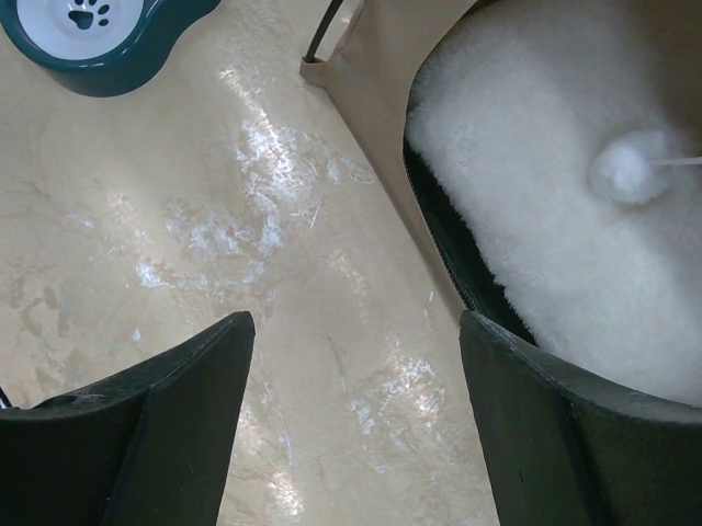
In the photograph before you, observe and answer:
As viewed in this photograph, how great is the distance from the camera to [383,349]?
1.135ft

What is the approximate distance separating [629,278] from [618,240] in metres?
0.023

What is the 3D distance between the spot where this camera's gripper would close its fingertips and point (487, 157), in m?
0.166

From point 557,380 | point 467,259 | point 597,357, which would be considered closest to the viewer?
point 557,380

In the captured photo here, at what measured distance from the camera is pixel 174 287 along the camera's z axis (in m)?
0.340

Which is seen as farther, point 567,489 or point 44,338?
point 44,338

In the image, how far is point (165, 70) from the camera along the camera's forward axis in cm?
34.8

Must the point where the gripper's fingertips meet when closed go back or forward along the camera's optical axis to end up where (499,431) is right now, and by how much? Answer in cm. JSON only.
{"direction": "back", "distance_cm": 4.1}

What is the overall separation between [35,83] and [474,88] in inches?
13.48

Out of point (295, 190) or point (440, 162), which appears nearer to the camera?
point (440, 162)

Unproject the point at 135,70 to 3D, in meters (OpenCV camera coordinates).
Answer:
(-0.176, -0.156, 0.334)

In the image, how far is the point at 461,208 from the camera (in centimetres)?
29.3

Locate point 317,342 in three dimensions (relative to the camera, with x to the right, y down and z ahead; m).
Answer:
(-0.034, 0.058, 0.344)

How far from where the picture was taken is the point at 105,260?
0.339 metres

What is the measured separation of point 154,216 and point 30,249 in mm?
100

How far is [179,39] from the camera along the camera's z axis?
35.0 centimetres

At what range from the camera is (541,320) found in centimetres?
28.1

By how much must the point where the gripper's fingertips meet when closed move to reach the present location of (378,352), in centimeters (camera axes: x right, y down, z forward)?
(1.7, 4.8, 19.6)

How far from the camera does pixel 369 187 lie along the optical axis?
1.154 ft

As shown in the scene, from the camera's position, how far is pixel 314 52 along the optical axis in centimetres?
31.0

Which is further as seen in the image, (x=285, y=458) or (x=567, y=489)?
(x=285, y=458)

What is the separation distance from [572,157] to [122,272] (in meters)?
0.330

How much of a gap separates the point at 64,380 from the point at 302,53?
324 millimetres

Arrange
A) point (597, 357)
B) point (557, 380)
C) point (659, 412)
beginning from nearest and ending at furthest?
point (659, 412)
point (557, 380)
point (597, 357)

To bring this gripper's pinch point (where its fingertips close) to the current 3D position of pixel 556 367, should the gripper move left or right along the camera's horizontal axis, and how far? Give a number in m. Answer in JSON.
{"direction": "right", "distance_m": 0.045}

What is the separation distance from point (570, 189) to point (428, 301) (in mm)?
141

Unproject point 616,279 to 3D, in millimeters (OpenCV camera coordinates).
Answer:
(149, 6, 248)
